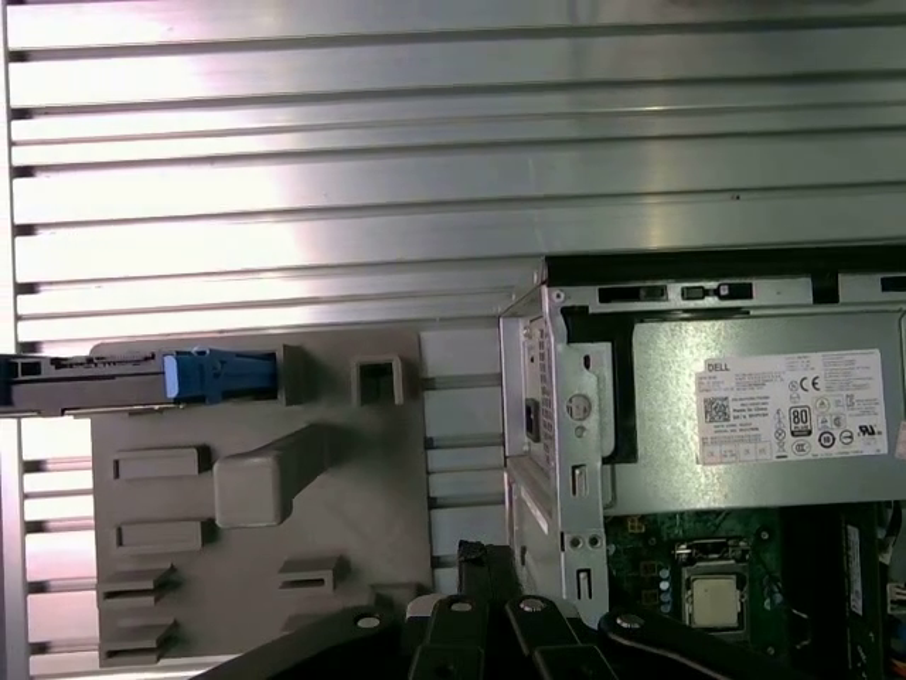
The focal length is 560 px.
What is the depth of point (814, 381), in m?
0.22
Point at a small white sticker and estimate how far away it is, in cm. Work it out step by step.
Position in the image: (784, 407)
Opposite edges: (787, 356), (793, 459)
Apparent size = sqrt((793 - 787)^2 + (459 - 356)^2) = 103 px
True size ≈ 4.1 cm
Depth = focal length * true size / apparent size = 560 * 4.1 / 103 = 22.3 cm
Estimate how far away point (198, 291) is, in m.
0.38
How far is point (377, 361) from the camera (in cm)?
33.5
